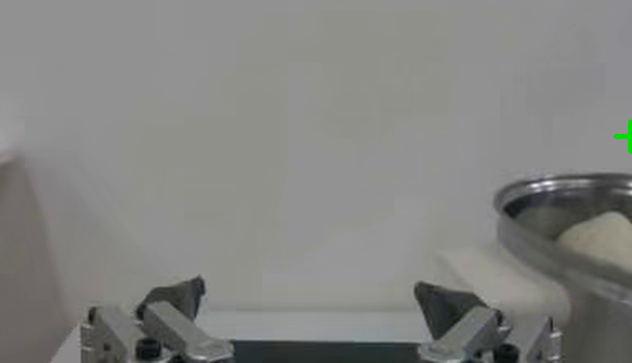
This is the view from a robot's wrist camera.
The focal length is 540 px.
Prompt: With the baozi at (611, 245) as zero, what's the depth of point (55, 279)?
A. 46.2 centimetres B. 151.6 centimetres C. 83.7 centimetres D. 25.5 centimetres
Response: D.

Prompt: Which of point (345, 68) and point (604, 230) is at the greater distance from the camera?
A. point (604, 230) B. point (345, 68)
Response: B.

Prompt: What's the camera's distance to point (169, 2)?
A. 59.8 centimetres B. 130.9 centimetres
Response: A.

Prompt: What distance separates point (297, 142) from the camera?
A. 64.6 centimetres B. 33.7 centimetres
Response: A.

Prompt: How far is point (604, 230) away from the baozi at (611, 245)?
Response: 1.3 centimetres.

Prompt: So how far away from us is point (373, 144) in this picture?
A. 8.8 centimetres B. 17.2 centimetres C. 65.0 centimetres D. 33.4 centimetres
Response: C.

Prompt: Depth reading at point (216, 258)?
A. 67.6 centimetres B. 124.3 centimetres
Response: A.

